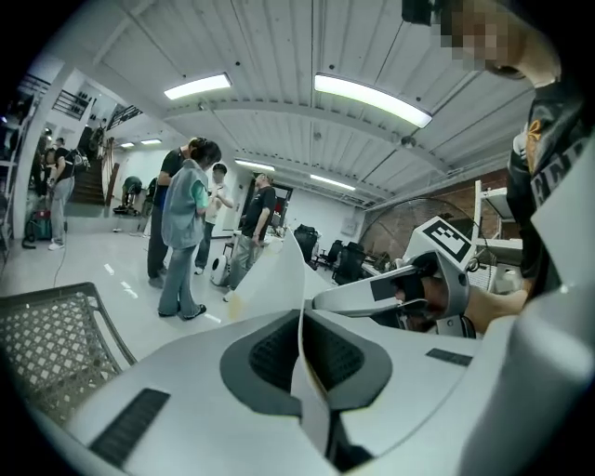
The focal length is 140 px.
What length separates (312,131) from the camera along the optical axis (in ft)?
7.37

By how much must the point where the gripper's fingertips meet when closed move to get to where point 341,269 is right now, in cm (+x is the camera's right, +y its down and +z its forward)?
(80.1, 51.1, 261.5)

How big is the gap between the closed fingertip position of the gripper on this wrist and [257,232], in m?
1.56

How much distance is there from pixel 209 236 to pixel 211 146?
5.012 feet

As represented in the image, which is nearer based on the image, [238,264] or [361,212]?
[238,264]

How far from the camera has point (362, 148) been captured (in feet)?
7.54

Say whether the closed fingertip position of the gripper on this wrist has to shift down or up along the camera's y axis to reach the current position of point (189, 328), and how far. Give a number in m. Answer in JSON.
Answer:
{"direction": "down", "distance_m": 0.734}

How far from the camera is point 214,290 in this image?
1.67 meters

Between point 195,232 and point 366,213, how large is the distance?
4804 mm

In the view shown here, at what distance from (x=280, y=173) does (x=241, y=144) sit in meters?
1.45

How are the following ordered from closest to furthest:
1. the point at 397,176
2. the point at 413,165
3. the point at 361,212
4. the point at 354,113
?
the point at 354,113, the point at 413,165, the point at 397,176, the point at 361,212

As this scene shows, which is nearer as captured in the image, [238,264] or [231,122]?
[238,264]

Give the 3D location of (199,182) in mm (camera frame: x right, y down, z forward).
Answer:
(-713, -410, 820)

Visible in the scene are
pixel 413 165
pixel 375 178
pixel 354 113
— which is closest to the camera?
pixel 354 113

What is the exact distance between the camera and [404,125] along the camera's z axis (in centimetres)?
137.7

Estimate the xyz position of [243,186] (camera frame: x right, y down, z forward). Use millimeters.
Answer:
(-2157, -2035, 4820)

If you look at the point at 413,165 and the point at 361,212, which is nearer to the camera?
the point at 413,165

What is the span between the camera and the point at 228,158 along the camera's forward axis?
3635 millimetres

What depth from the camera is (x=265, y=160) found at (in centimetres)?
373.0

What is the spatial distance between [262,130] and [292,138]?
2.223ft

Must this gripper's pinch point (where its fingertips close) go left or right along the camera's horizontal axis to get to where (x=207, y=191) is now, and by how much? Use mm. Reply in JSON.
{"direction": "left", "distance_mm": 719}

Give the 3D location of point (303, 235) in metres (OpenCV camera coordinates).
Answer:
(0.053, -0.118, 3.114)

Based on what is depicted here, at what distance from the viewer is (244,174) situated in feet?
15.32

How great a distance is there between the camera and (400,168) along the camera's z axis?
7.896 feet

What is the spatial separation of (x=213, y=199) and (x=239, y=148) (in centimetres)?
275.1

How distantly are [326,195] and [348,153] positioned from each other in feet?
6.27

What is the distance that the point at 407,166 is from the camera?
2.24m
